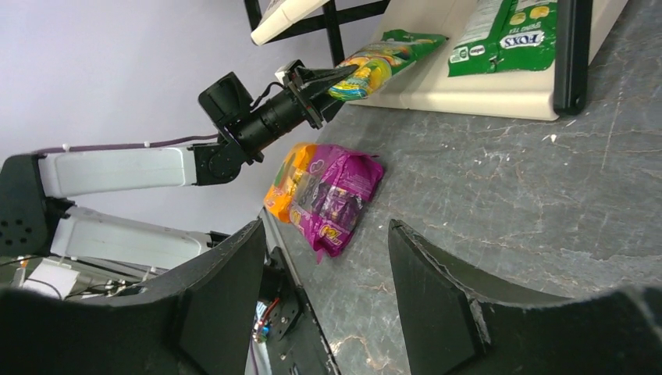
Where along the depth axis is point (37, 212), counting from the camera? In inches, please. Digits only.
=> 15.7
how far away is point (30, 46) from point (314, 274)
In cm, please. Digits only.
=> 65.0
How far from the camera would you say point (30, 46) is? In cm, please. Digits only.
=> 60.4
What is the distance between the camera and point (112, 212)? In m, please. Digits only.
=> 0.751
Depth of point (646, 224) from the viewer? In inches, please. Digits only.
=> 8.7
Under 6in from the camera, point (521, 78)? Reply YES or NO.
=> NO.
